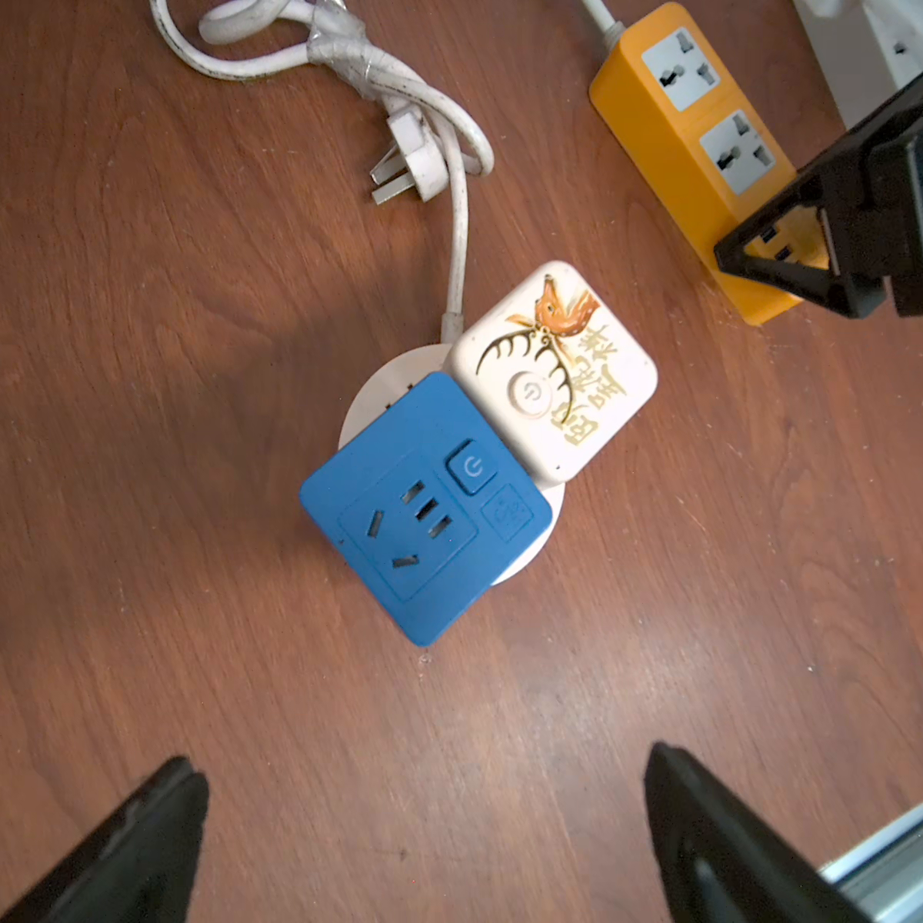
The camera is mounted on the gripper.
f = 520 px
Q: how much further does the gripper need to advance to be level with the blue cube plug at (424, 511)
A: Around 73 mm.
Q: You're looking through the wrist camera. How would you move to aim straight at the blue cube plug at (424, 511)?
A: 3 mm left and 5 mm up.
Q: Sideways distance, fingertips to the cream cube plug at (555, 371)?
A: 40 mm right.
Q: For alignment with the cream cube plug at (555, 371), how much vertical motion in the tool frame does the gripper need?
A: 38 mm up.
Q: Quick check: fingertips to the cream cube plug at (555, 371), along the approach axis, how far?
A: Around 102 mm.
